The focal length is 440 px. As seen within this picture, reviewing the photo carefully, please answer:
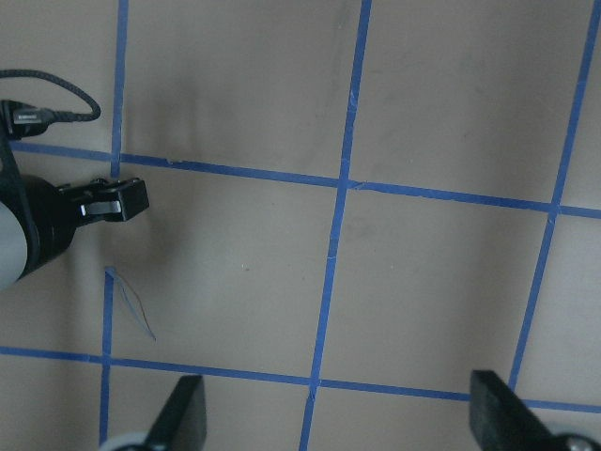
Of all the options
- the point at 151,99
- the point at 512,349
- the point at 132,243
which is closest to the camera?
the point at 151,99

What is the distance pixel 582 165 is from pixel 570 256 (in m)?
0.10

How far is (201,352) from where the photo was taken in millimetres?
517

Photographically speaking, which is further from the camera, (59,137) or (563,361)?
(563,361)

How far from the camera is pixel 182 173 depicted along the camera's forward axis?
1.562 feet

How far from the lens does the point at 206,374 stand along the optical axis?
52.4cm

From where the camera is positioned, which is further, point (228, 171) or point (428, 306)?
point (428, 306)

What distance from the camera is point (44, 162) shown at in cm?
47.1

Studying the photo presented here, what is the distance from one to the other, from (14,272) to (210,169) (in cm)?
22.1

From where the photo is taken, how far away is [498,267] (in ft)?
1.65

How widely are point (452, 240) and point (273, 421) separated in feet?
1.01

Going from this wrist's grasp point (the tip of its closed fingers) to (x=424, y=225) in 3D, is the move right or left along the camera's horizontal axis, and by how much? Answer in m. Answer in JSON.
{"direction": "right", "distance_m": 0.126}

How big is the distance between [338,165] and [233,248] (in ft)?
0.49

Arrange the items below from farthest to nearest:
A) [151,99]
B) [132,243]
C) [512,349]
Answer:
1. [512,349]
2. [132,243]
3. [151,99]

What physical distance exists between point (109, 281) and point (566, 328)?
1.772 feet

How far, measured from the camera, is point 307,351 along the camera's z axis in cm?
52.0

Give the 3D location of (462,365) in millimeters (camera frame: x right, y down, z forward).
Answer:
(193, 169, 527)

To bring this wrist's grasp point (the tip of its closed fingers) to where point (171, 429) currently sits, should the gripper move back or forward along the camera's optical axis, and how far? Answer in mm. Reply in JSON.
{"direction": "back", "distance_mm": 48}

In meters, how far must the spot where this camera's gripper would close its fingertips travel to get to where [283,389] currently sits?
0.40

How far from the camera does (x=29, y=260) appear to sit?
31.6cm

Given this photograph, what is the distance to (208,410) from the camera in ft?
1.75

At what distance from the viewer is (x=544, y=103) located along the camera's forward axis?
1.541 ft

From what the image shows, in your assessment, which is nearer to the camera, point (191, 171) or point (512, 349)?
point (191, 171)

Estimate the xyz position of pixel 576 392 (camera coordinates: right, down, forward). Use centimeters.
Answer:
(33.9, 20.6, 53.7)

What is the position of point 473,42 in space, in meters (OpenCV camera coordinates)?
(0.179, -0.191, 0.456)

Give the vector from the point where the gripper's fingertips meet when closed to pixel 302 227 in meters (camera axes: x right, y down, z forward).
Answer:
(-0.011, -0.055, 0.331)

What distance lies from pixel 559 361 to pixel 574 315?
0.06 metres
